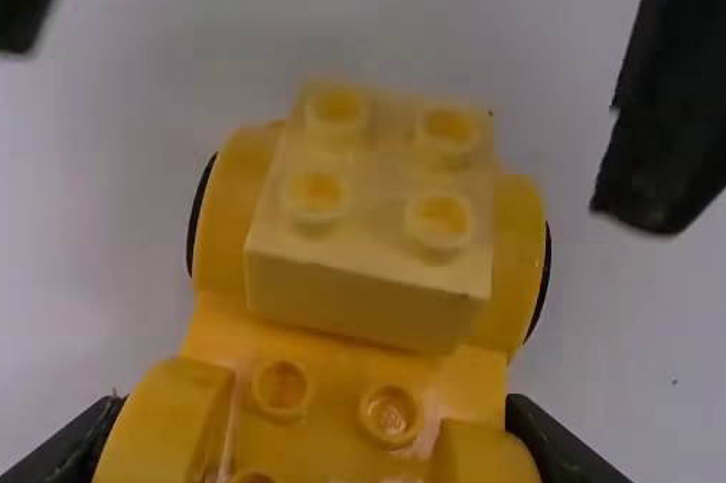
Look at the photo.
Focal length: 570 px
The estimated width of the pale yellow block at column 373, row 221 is 1.2 inches.
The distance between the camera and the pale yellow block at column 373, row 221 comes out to 2.9 inches.
